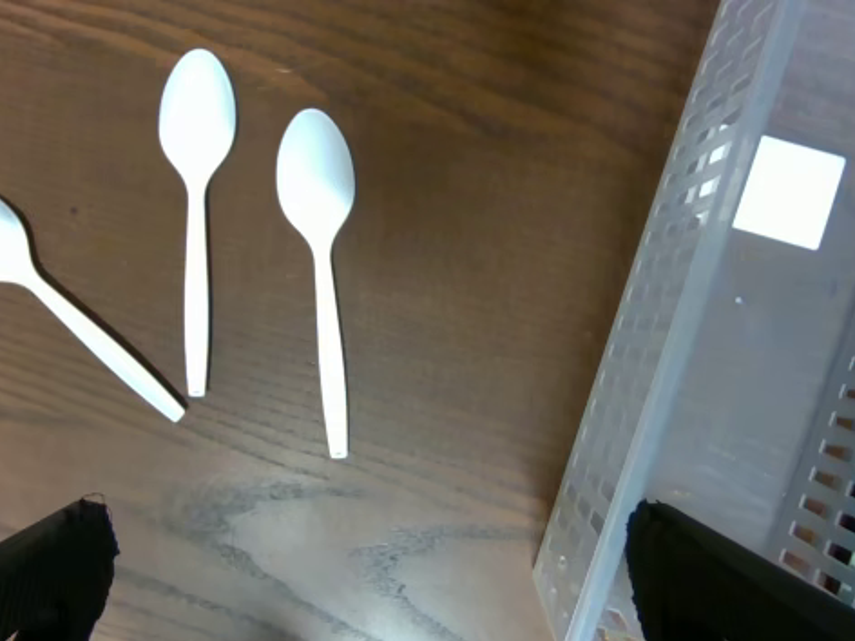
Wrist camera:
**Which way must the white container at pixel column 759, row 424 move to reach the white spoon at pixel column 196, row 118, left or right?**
left

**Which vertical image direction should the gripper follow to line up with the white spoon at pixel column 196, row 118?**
up

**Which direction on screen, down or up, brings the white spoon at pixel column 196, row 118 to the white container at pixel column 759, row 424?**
down

